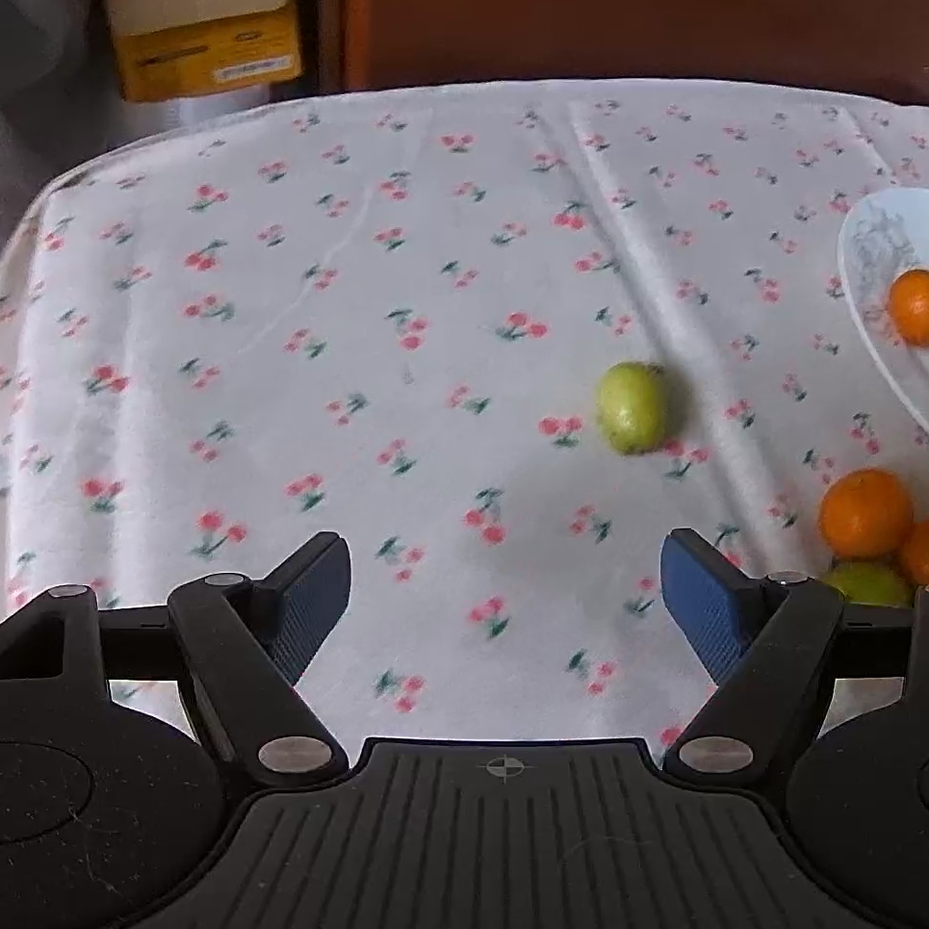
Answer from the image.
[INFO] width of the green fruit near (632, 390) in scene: 2.4 cm
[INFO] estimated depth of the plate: 33.0 cm
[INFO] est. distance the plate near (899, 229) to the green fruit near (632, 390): 20.5 cm
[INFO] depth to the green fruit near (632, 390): 23.5 cm
